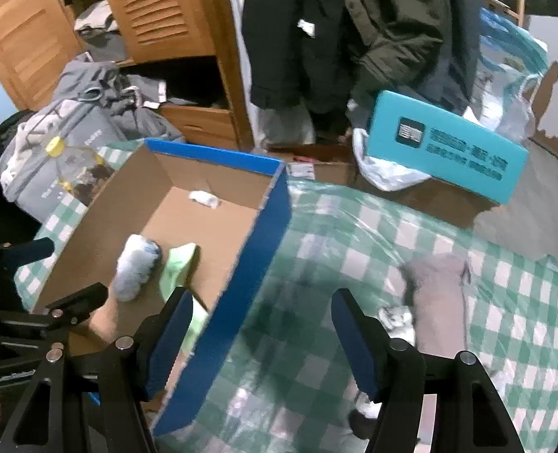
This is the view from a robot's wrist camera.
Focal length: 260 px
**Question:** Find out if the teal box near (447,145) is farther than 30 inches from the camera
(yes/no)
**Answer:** no

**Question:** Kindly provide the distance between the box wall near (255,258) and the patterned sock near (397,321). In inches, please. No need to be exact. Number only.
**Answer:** 7

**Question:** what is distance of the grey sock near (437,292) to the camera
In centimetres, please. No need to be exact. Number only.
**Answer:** 22

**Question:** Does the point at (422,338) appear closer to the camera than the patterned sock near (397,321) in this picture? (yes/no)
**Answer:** yes

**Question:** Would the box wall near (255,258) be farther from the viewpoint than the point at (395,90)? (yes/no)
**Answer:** no

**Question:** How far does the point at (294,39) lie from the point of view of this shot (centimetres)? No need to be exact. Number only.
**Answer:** 41

